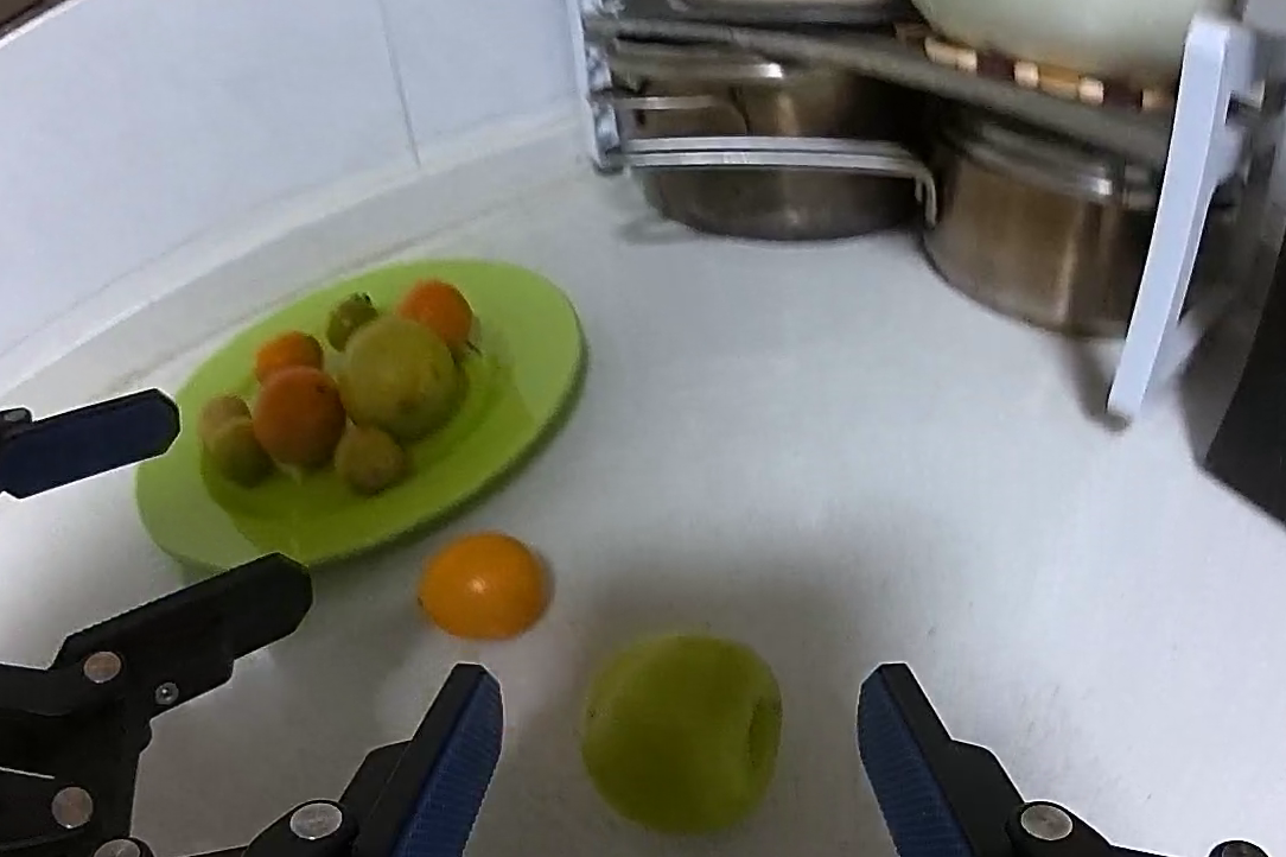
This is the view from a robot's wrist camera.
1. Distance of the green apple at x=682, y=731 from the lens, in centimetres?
~14.8 cm
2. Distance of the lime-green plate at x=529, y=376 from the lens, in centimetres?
~30.2 cm
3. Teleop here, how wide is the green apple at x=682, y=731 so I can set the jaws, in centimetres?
~4.7 cm
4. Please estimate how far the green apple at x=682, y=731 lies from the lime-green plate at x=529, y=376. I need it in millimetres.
~192 mm
